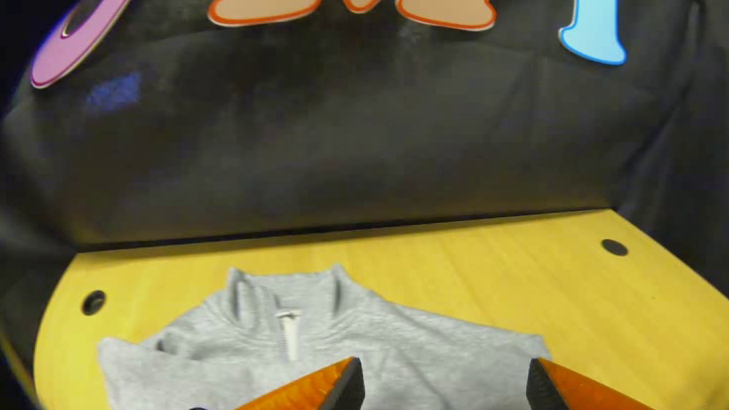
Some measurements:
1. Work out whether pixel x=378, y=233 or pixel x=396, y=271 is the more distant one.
The farther one is pixel x=378, y=233.
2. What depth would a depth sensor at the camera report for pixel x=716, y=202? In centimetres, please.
Estimated at 33.1 centimeters.
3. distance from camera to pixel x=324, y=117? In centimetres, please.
It's roughly 35.2 centimeters from the lens.
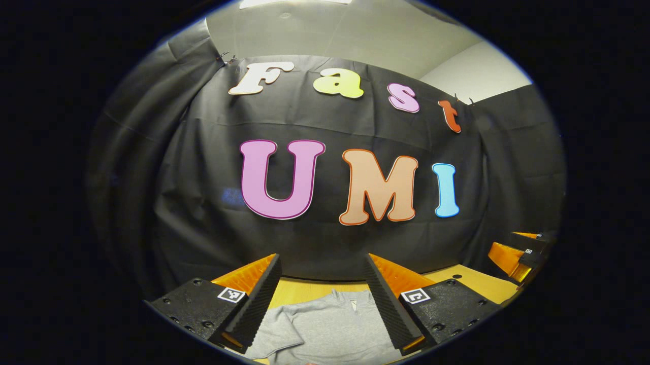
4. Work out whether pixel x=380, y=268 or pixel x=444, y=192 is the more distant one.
The farther one is pixel x=444, y=192.
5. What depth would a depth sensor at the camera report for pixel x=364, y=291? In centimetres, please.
Estimated at 45.8 centimeters.
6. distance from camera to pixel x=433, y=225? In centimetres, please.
It's roughly 54.9 centimeters from the lens.
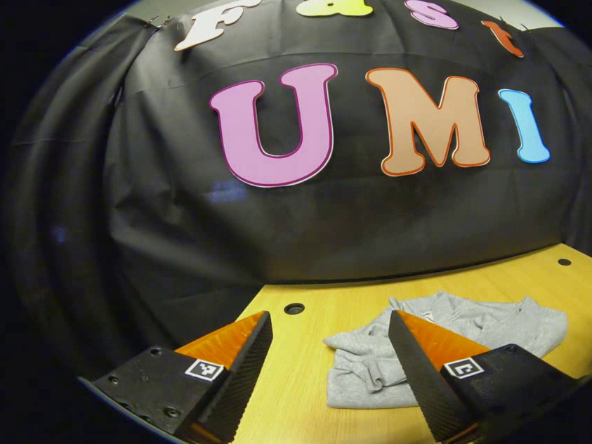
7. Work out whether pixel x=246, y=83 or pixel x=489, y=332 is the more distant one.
The farther one is pixel x=246, y=83.
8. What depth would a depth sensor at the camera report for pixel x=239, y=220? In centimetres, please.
Estimated at 53.6 centimeters.
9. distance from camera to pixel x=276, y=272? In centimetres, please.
It's roughly 58.1 centimeters from the lens.
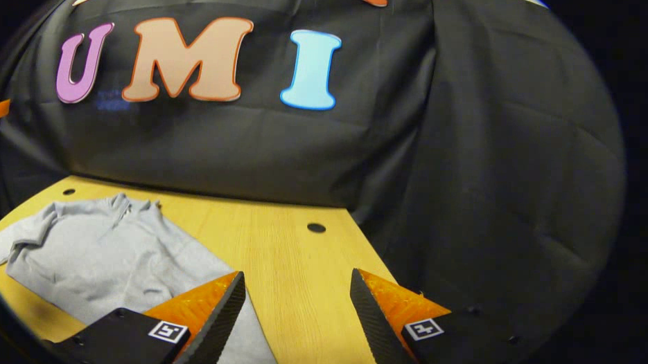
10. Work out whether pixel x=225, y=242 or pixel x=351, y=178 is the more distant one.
The farther one is pixel x=351, y=178.
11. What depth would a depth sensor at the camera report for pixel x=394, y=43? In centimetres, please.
Estimated at 64.4 centimeters.
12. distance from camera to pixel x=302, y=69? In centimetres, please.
It's roughly 58.7 centimeters from the lens.
